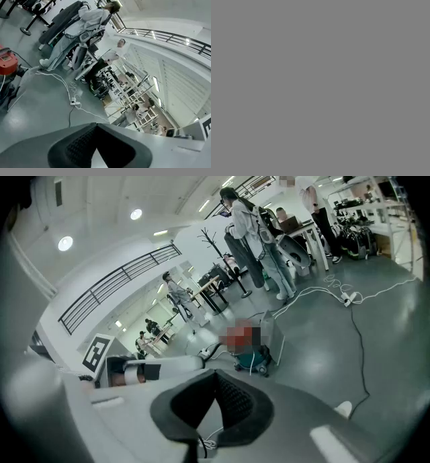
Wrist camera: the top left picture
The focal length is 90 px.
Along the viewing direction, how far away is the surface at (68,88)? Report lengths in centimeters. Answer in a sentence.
The surface at (68,88) lies at roughly 152.8 cm from the camera.
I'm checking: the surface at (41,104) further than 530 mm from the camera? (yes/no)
yes
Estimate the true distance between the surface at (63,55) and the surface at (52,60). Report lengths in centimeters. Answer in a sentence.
Going straight from the surface at (63,55) to the surface at (52,60) covers 21.2 cm.
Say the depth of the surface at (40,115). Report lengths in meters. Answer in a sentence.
The surface at (40,115) appears at a camera distance of 0.712 m.
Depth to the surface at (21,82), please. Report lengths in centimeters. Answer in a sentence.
In this image, the depth of the surface at (21,82) is roughly 36.8 cm.
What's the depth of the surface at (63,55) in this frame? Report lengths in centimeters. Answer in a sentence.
Looking through the camera, the surface at (63,55) is about 133.0 cm away.
